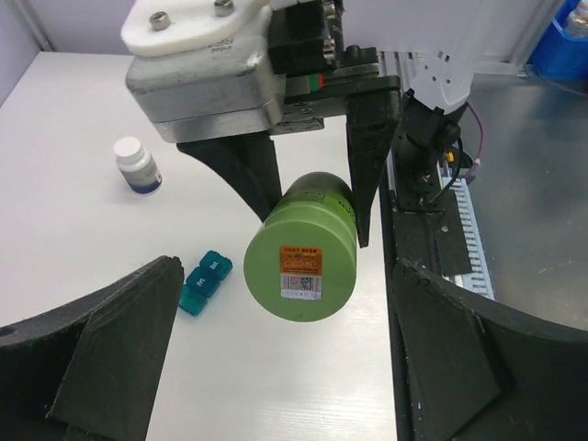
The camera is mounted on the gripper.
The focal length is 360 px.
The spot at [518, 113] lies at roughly 67.6 cm from the camera.
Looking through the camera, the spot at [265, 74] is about 9.8 cm away.
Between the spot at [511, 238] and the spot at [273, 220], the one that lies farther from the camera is the spot at [511, 238].
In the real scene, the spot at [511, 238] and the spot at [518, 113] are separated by 28.8 cm, point to point.
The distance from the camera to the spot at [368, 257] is 51.9 cm.
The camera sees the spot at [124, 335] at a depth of 9.8 cm.
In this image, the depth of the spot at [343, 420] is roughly 41.0 cm.
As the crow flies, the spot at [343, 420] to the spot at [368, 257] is 21.3 cm.
